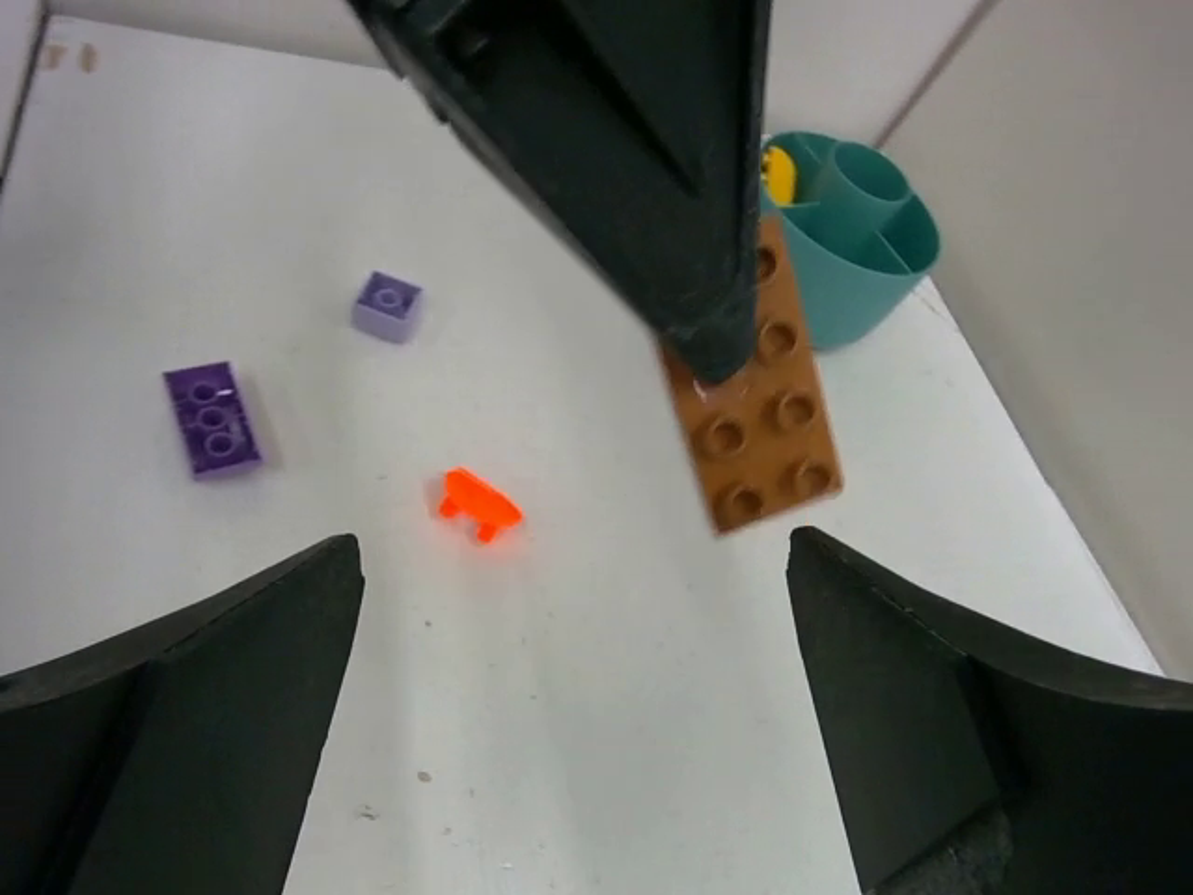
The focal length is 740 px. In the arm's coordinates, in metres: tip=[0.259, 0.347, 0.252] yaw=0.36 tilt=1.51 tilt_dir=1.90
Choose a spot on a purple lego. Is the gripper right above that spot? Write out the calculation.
Purple lego: pixel (209, 409)
Going straight down, the gripper lands at: (419, 784)
Gap right in the picture ≈ -0.127 m
Gap up in the picture ≈ 0.161 m
Picture right, in the arm's axes = (cos(yaw), sin(yaw)) = (cos(0.36), sin(0.36)) = (0.936, 0.352)
Picture up, in the arm's axes = (-sin(yaw), cos(yaw)) = (-0.352, 0.936)
Move = gap right × picture right + gap up × picture up = -0.127 × (0.936, 0.352) + 0.161 × (-0.352, 0.936) = (-0.176, 0.106) m
New position = tip + move = (0.259, 0.347) + (-0.176, 0.106) = (0.083, 0.453) m
Distance to move = √((-0.176)² + 0.106²) = 0.205 m
Lined up (within 0.02 m)? 0.205 ≥ 0.02, so no
